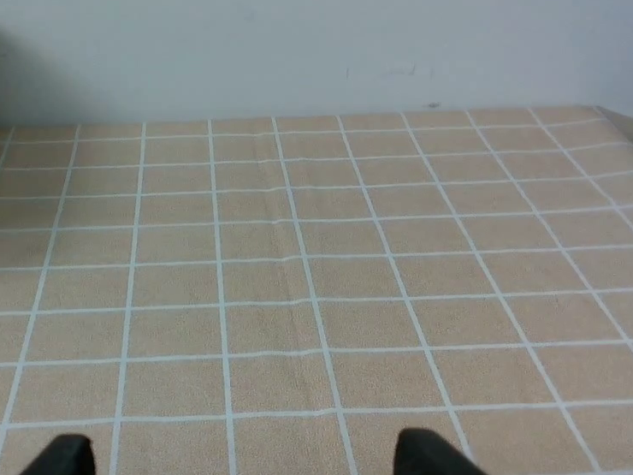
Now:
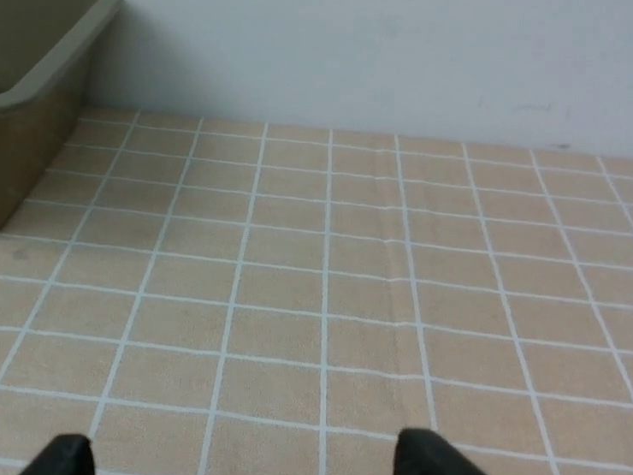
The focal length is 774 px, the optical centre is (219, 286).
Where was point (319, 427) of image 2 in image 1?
[225, 416]
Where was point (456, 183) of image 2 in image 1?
[336, 156]
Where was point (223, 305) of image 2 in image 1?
[120, 311]
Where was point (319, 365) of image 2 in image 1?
[220, 355]
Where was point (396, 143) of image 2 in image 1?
[275, 124]
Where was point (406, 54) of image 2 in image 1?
[270, 36]
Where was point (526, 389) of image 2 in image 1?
[420, 345]
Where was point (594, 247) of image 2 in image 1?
[472, 199]
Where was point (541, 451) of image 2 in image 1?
[439, 402]
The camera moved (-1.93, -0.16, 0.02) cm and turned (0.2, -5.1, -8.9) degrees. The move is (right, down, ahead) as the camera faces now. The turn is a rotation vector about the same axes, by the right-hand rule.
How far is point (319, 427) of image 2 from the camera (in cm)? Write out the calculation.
In image 1: (225, 416)
Lens distortion: small
Corrected for the turn = (225, 416) rotated by (-0.2, 5.1, 8.9) degrees = (273, 424)
Parallax in x = 273 − 319 = -46 px
Pixels from centre = 273 − 219 = 54 px
Depth = (focal length × move right − pixels from centre × move ahead) ÷ parallax = (774 × (-1.93) − 54 × 0.02) ÷ (-46) = (-1493.82 − 1.08) ÷ (-46) = -1494.9 ÷ (-46) = 32.5 cm
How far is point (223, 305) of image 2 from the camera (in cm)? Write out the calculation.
In image 1: (120, 311)
Lens distortion: small
Corrected for the turn = (120, 311) rotated by (-0.2, 5.1, 8.9) degrees = (186, 303)
Parallax in x = 186 − 223 = -37 px
Pixels from centre = 186 − 219 = -33 px
Depth = (focal length × move right − pixels from centre × move ahead) ÷ parallax = (774 × (-1.93) − (-33) × 0.02) ÷ (-37) = (-1493.82 − (-0.66)) ÷ (-37) = -1493.16 ÷ (-37) = 40.4 cm
